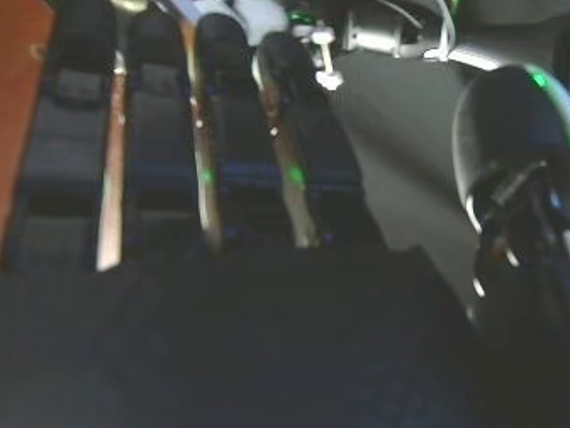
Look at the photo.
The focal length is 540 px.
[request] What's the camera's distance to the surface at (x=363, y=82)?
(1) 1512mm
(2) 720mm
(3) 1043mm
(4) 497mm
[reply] 2
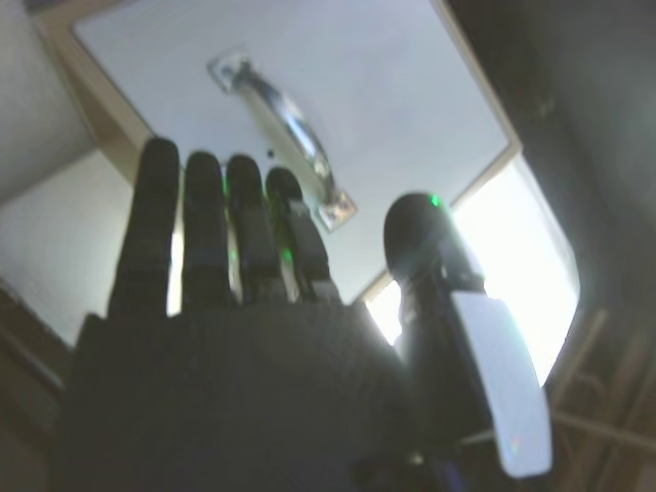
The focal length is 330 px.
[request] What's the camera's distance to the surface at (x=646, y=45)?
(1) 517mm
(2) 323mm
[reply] 1
